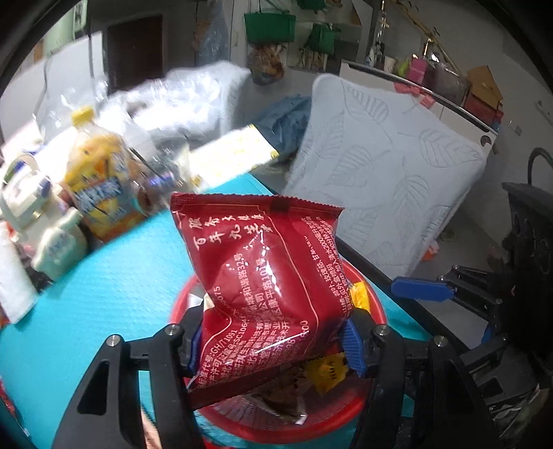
Roughly how far is the dark red snack bag at 262,286 from point 403,367 in the actual scene?
~2.3 in

distance from camera to point 439,115?
~33.7 in

From this vantage point, how far off is the dark red snack bag at 262,286?
~3.0 in

Compute the depth of point 403,367 in camera coordinates.
~2.0 in

Which has the larger depth value, point 326,68 or point 162,346?
point 326,68

Find how much deeper point 401,159 is than point 228,361 in this image.
~13.0 in

camera to point 152,117 distance pls
~16.9 in

